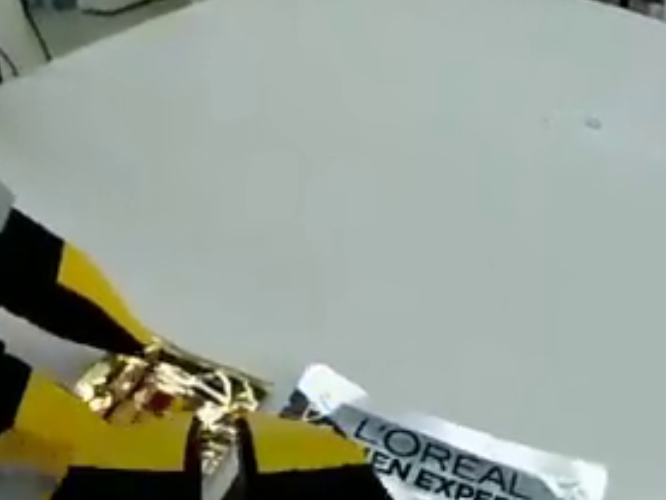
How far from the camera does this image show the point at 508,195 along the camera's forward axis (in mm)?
281

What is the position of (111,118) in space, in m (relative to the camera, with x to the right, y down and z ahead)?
(-0.159, -0.095, 0.336)

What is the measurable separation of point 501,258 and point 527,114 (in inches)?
6.90

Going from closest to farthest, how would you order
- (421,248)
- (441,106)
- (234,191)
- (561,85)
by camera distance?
(421,248) < (234,191) < (441,106) < (561,85)

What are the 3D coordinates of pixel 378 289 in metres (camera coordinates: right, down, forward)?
(0.020, 0.017, 0.223)

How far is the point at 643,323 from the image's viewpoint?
0.687 ft

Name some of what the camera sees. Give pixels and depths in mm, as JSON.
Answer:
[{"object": "gold foil packet", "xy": [159, 390], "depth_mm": 173}]

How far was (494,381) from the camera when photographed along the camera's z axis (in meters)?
0.188

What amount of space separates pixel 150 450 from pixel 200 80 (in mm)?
358

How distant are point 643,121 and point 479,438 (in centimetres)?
34.5

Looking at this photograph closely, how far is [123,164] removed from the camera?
0.955ft

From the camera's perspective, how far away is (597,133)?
0.349 metres

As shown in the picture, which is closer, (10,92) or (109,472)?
(109,472)

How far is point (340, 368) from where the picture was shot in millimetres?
190

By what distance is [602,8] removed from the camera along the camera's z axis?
27.84 inches

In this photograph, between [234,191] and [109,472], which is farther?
[234,191]

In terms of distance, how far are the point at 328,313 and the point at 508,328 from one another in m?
0.078

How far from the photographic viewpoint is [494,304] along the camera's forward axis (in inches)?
8.59
